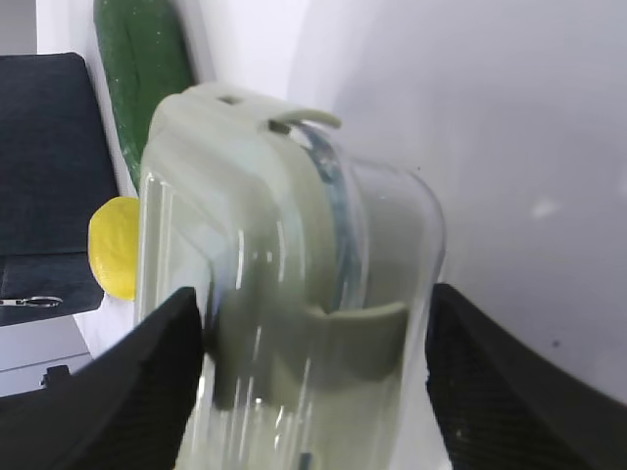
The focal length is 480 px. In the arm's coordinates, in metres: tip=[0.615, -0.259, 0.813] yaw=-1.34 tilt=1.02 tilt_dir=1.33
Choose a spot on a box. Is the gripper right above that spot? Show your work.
Box: at (313, 303)
Where the gripper would land: (311, 317)
Error right in the picture ~ 0.027 m
Error up in the picture ~ 0.011 m
Picture right, in the arm's axes = (cos(yaw), sin(yaw)) = (cos(-1.34), sin(-1.34)) = (0.229, -0.973)
Picture up, in the arm's axes = (-sin(yaw), cos(yaw)) = (0.973, 0.229)
Move = error right * picture right + error up * picture up = 0.027 * (0.229, -0.973) + 0.011 * (0.973, 0.229) = (0.017, -0.024) m
New position = tip + move = (0.615, -0.259) + (0.017, -0.024) = (0.632, -0.283) m
Distance to move = sqrt(0.017**2 + (-0.024)**2) = 0.029 m
Lined up (within 0.02 m)? 0.029 >= 0.02, so no
